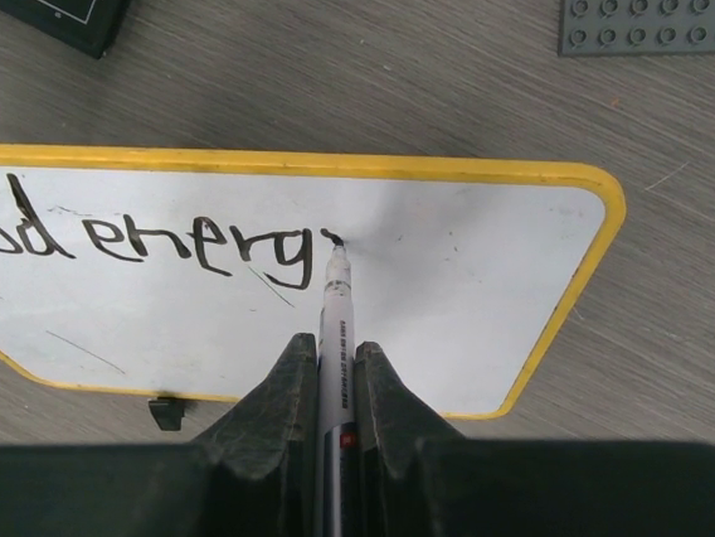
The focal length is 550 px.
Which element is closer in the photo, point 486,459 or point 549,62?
point 486,459

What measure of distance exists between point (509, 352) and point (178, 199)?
0.519ft

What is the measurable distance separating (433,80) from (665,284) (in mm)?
189

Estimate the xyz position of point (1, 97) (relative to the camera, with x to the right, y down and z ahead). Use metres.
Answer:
(-0.233, -0.112, 0.354)

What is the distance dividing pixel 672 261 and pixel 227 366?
0.27m

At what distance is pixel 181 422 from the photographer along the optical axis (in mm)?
372

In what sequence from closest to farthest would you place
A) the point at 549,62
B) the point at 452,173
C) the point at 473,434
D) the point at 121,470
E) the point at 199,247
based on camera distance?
the point at 121,470 → the point at 452,173 → the point at 199,247 → the point at 549,62 → the point at 473,434

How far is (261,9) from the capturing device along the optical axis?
33.4 centimetres

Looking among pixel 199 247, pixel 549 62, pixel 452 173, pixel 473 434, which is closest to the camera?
pixel 452 173

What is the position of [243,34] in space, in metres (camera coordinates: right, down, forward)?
(-0.070, -0.144, 0.337)

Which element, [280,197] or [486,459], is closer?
[486,459]

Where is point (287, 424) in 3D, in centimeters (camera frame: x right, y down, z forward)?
(-1.1, 2.5, 8.7)

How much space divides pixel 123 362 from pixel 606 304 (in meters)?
0.29

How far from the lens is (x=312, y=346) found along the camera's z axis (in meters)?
0.14

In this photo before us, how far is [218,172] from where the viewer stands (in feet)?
0.55

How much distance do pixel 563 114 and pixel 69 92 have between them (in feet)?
1.02

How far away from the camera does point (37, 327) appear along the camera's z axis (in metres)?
0.28

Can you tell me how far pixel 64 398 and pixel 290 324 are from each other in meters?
0.23

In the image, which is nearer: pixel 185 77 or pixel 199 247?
pixel 199 247

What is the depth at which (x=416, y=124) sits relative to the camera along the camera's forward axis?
1.099 ft

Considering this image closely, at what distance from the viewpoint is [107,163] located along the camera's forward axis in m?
0.17

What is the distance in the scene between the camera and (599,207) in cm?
16.4

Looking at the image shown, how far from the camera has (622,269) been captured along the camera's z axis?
1.101 ft
